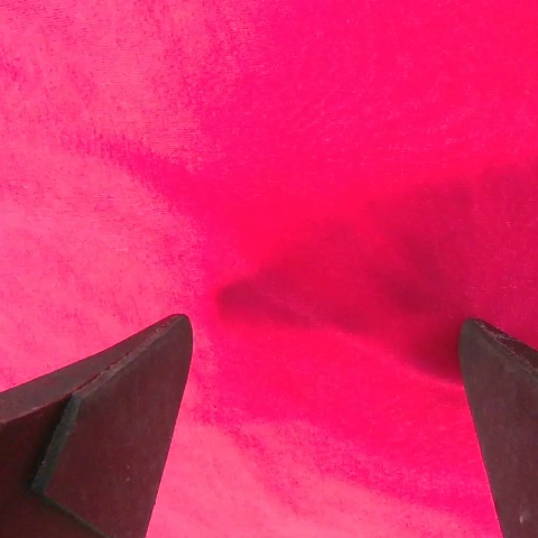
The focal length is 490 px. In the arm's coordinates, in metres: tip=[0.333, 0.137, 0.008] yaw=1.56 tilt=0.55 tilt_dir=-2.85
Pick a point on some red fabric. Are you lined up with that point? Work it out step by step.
Red fabric: at (330, 174)
Where the gripper would land: (327, 321)
Gap right in the picture ~ 0.000 m
Gap up in the picture ~ 0.047 m
Picture right, in the arm's axes = (cos(yaw), sin(yaw)) = (cos(1.56), sin(1.56)) = (0.011, 1.000)
Picture up, in the arm's axes = (-sin(yaw), cos(yaw)) = (-1.000, 0.011)
Move = gap right * picture right + gap up * picture up = 0.000 * (0.011, 1.000) + 0.047 * (-1.000, 0.011) = (-0.047, 0.001) m
New position = tip + move = (0.333, 0.137) + (-0.047, 0.001) = (0.286, 0.138) m
Distance to move = sqrt((-0.047)**2 + 0.001**2) = 0.047 m
Lined up (within 0.02 m)? 0.047 >= 0.02, so no
